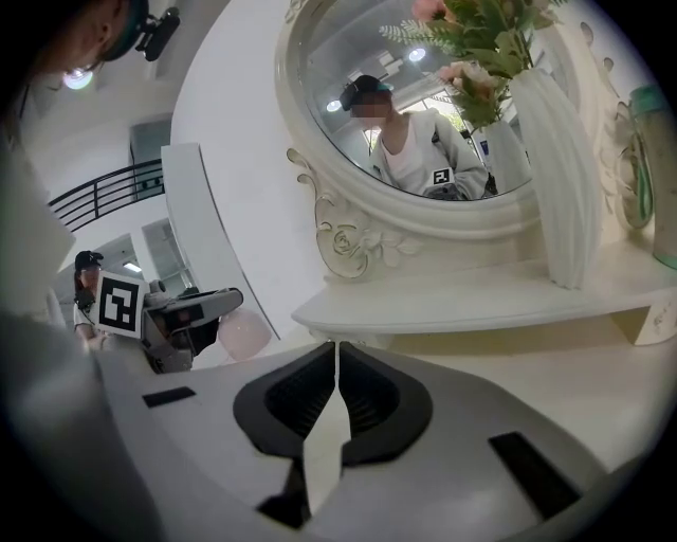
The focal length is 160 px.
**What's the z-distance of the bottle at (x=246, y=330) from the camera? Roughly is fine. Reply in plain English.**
It's roughly 21 cm from the lens.

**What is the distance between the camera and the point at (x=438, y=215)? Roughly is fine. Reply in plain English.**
The depth is 20 cm.

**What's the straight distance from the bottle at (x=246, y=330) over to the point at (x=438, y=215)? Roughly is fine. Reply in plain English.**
Estimated: 32 cm.

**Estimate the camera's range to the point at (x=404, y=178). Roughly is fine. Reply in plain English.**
About 23 cm from the camera.

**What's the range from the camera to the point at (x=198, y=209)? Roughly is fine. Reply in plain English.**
It's roughly 70 cm from the lens.

